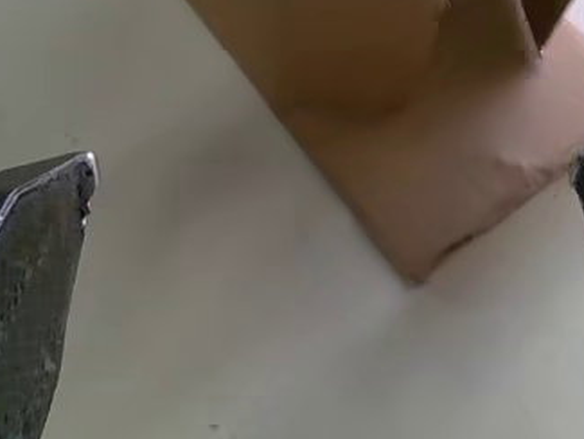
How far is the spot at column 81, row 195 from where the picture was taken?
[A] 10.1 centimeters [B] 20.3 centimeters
[A] 10.1 centimeters

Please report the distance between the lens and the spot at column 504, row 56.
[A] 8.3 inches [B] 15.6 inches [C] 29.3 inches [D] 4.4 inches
[A] 8.3 inches

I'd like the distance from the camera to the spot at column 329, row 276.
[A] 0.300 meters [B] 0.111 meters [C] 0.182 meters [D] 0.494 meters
[C] 0.182 meters

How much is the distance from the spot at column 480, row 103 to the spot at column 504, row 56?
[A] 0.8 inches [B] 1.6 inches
[A] 0.8 inches

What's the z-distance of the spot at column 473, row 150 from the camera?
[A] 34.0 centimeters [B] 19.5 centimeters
[B] 19.5 centimeters

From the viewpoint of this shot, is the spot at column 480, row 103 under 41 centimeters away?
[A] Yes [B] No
[A] Yes

